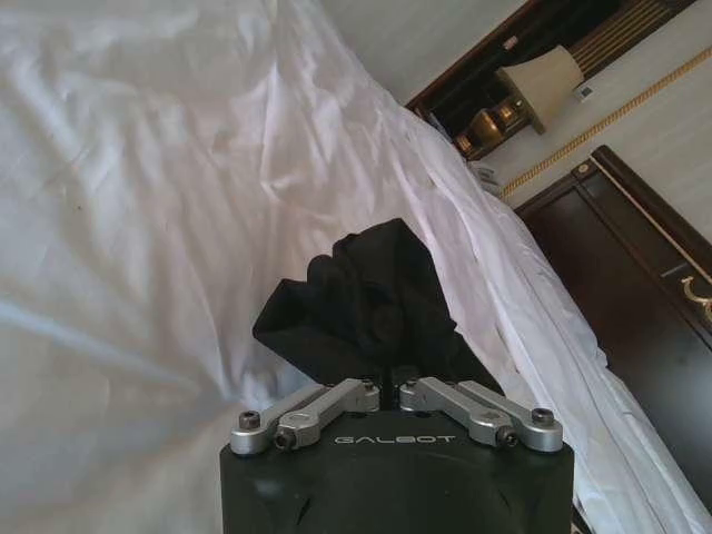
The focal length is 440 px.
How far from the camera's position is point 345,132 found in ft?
2.251

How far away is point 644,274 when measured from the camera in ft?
5.773

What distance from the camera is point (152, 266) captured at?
0.248 metres

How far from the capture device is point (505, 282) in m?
0.945

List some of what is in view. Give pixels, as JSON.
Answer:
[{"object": "black fabric", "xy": [367, 306]}]

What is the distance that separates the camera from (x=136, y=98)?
1.091ft

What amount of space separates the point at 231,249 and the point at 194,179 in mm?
60

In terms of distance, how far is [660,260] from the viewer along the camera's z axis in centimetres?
174.1

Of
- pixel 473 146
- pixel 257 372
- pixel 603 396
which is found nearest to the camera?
pixel 257 372

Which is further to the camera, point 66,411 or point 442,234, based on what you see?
point 442,234

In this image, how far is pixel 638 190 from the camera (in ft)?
6.259

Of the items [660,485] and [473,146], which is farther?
[473,146]

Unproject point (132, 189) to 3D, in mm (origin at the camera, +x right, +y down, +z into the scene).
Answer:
(-137, -51, 266)

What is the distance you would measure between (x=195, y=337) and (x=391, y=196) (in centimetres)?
50.9

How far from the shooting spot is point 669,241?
1.749 metres

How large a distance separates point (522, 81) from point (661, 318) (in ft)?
4.414

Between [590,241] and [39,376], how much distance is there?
216.1cm

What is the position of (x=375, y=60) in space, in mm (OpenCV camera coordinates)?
(136, -1631, 3354)
